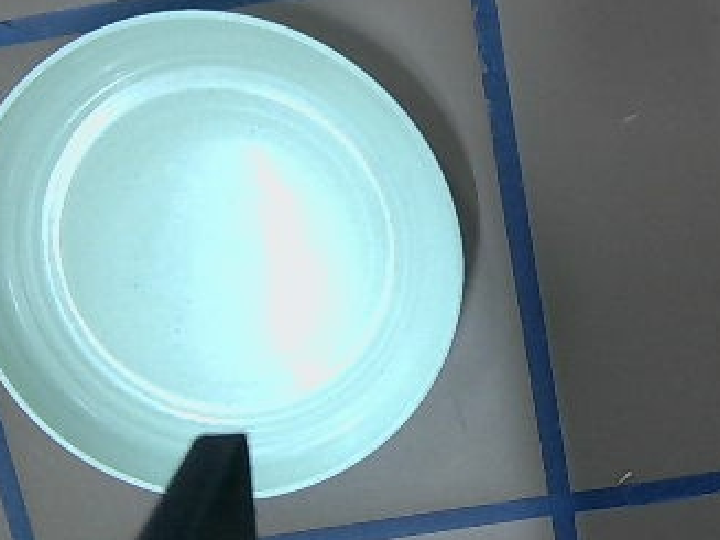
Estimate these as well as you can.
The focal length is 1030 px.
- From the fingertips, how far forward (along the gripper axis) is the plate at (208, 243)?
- The plate at (208, 243) is 258 millimetres ahead.
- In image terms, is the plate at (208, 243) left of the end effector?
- yes
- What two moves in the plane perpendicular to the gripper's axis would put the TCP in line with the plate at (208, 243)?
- Move the gripper 131 millimetres left and 33 millimetres down.
